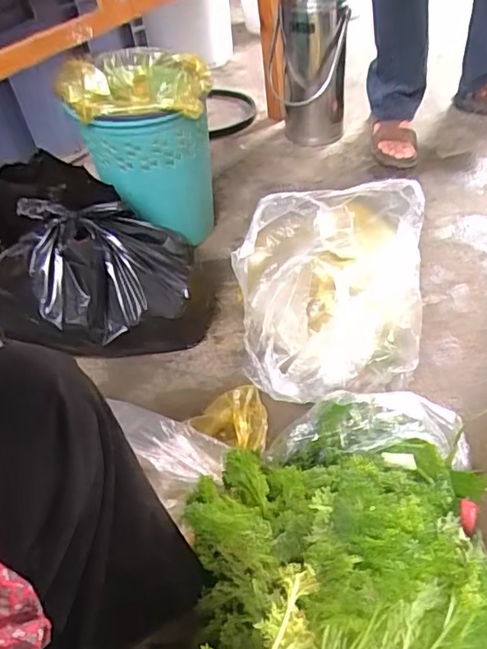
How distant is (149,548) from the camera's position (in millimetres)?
559

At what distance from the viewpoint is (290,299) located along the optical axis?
2.712 feet

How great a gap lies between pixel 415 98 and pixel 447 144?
0.124 meters

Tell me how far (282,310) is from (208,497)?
334 millimetres

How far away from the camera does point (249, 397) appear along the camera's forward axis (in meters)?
0.854

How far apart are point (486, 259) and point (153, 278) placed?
0.637 metres

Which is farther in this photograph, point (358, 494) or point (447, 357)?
point (447, 357)

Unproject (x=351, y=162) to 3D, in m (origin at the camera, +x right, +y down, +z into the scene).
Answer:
(0.254, -0.369, 1.303)

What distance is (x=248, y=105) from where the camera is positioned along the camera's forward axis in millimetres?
1536

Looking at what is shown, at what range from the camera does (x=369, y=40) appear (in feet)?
5.243

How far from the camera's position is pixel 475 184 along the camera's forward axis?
1215mm

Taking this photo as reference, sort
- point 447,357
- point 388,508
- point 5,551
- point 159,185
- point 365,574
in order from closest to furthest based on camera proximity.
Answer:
point 5,551
point 365,574
point 388,508
point 447,357
point 159,185

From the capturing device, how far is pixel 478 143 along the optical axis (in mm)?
1304

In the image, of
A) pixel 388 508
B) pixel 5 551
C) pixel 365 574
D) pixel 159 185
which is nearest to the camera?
pixel 5 551

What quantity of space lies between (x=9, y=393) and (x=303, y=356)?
0.424 m

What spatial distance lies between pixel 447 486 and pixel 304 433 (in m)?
0.199

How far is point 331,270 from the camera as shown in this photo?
0.951 meters

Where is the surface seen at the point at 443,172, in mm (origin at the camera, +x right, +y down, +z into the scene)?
(449, -335, 1240)

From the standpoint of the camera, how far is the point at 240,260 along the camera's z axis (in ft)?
2.500

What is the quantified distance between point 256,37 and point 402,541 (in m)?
1.700

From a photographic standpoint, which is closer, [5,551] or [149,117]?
[5,551]

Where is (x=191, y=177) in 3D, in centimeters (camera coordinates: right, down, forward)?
(-9.3, -26.6, 106.5)

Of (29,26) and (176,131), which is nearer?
(176,131)
